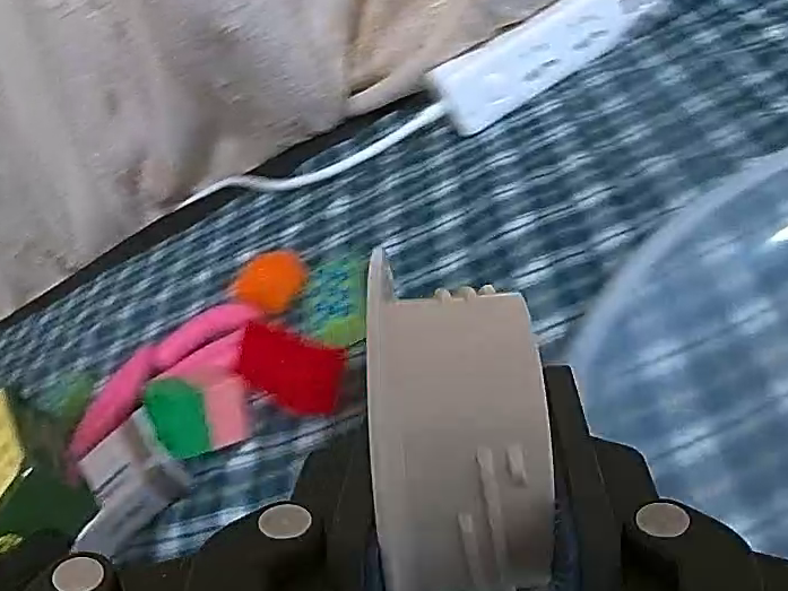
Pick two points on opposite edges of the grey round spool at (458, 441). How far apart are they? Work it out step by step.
True size ~ 2.5 cm
Opposite edges: (368, 447), (552, 435)
Apparent size = sqrt((552 - 368)**2 + (447 - 435)**2) = 184 px
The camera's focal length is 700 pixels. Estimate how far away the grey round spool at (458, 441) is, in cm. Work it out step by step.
Distance from the camera = focal length * true size / apparent size = 700 * 2.5 / 184 = 9.5 cm
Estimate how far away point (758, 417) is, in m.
0.204
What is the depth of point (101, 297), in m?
0.535
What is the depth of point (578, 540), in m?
0.077
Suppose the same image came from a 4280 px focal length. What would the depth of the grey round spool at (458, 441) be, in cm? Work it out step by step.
Distance from the camera = focal length * true size / apparent size = 4280 * 2.5 / 184 = 58.2 cm
